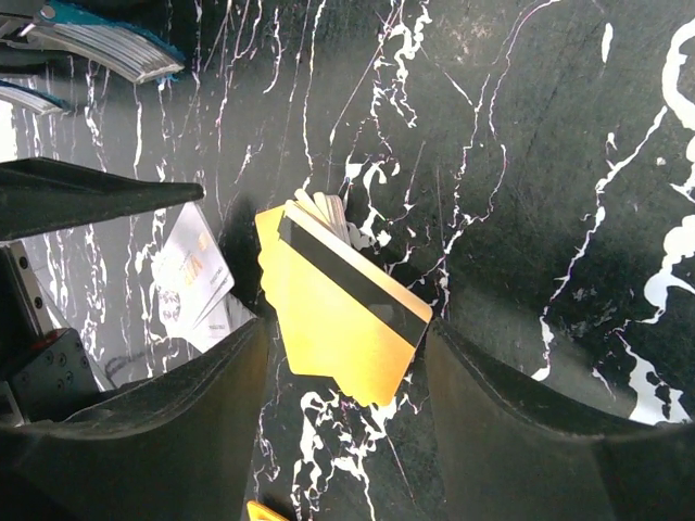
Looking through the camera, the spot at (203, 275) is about 11.0 in away.
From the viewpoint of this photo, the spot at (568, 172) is 5.9 in away.
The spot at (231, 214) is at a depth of 11.2 in.
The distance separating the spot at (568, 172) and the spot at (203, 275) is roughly 8.2 in.
